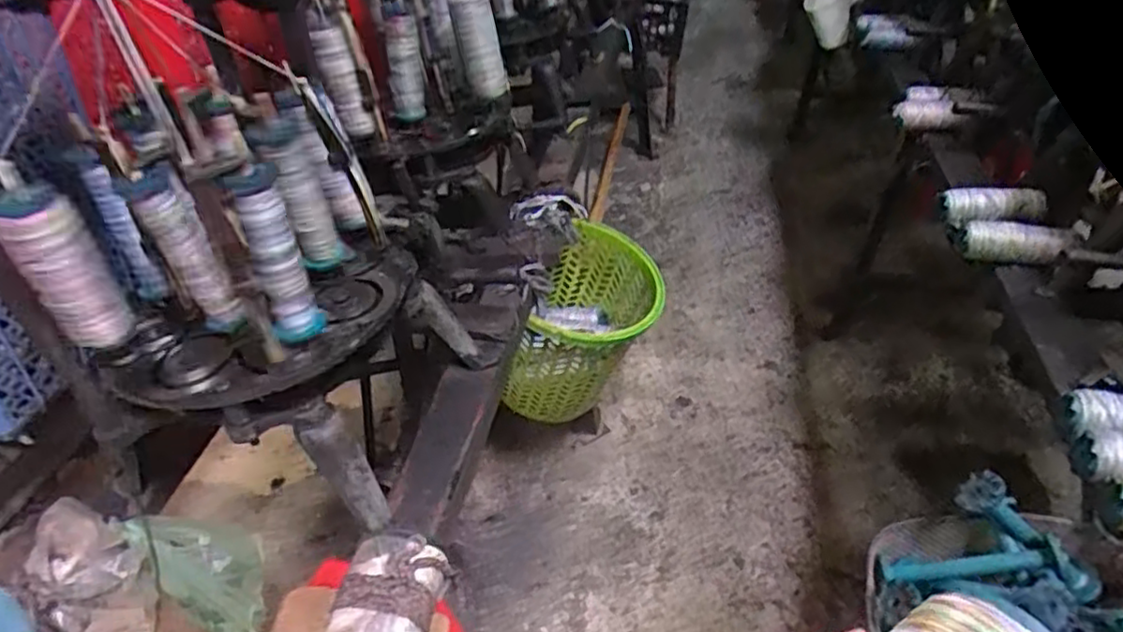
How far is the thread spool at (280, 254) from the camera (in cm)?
59.5
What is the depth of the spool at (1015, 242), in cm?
98.1
